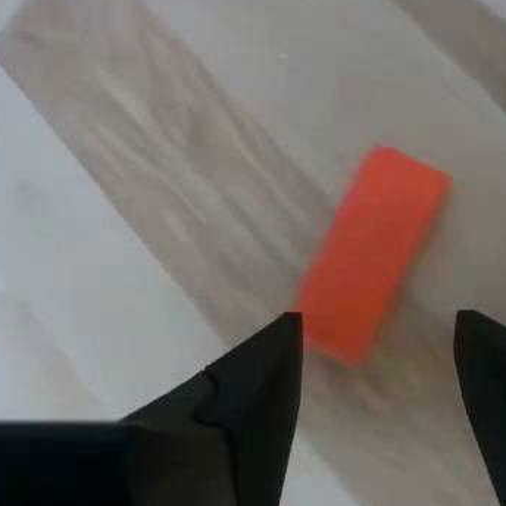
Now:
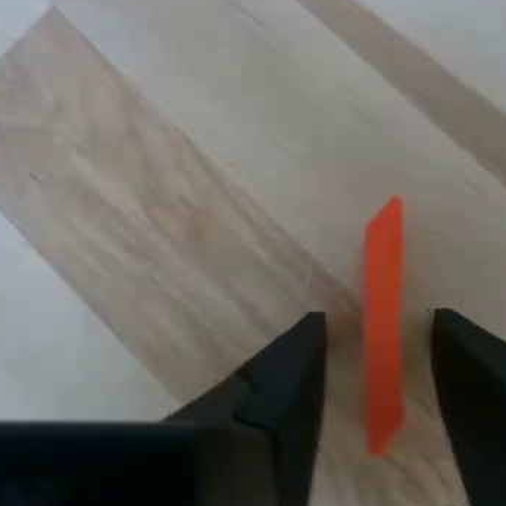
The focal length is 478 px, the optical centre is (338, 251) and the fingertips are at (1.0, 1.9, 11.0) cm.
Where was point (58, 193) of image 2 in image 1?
[86, 102]
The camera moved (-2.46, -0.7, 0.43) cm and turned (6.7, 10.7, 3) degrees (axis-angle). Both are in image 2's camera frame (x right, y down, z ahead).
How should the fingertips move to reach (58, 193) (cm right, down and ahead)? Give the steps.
Same point in image 1: (86, 102)
Lens distortion: small
With the camera's turn undone = (86, 102) rotated by (-6.7, -10.7, -3) degrees = (-39, 164)
Parallax in x = -39 − 58 = -97 px
Pixels from centre = -39 − 338 = -377 px
Depth = (focal length × move right − pixels from centre × move ahead) / parallax = (478 × (-2.46) − (-377) × 0.43) / (-97) = (-1175.88 − (-162.11)) / (-97) = -1013.77 / (-97) = 10.5 cm
Right of the camera = (x − centre x) × depth / focal length = (58 − 338) × 10.5 / 478 = -6.2 cm
Down from the camera = (y − centre y) × depth / focal length = (193 − 251) × 10.5 / 478 = -1.3 cm
From the fingertips = (right, down, depth) − fingertips = (-6.2, -1.3, 10.5) − (1.0, 1.9, 11.0) = (-7.2, -3.2, -0.5) cm
Would the fingertips close on that exact spot? no
